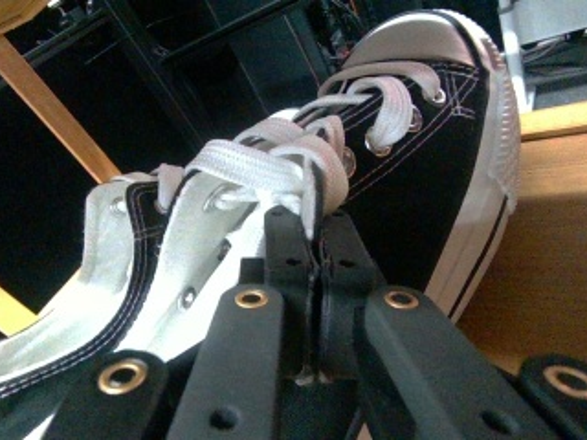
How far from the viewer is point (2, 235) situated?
68.7cm

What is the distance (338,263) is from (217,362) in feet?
0.115

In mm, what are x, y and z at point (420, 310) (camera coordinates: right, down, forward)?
(22, 16, 72)

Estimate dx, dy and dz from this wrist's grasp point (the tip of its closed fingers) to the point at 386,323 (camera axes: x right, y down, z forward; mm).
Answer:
(15, 9, -44)

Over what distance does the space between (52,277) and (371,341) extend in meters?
0.836

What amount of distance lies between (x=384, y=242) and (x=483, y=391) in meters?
0.096

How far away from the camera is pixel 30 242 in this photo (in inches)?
28.26

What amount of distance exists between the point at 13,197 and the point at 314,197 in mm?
796

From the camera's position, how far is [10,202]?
2.279 feet

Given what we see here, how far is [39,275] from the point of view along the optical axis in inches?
28.65

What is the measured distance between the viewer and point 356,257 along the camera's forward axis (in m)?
0.086

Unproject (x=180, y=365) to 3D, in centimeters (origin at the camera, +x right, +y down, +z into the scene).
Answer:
(-1.9, 2.4, 6.5)

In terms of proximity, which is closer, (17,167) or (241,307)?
(241,307)

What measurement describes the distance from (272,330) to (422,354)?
0.023 metres

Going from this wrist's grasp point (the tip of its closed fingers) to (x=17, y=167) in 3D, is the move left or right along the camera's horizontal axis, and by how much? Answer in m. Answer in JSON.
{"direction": "left", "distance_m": 0.516}

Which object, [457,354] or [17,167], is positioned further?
[17,167]

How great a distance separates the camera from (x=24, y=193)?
712mm

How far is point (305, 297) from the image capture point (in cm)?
8.0

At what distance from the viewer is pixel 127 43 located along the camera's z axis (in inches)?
33.31

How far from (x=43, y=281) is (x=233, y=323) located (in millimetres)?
825

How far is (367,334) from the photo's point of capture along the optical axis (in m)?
0.074

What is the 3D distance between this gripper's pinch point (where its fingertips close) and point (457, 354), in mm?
58

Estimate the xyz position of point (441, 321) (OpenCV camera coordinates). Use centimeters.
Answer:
(2.5, 1.7, 6.9)
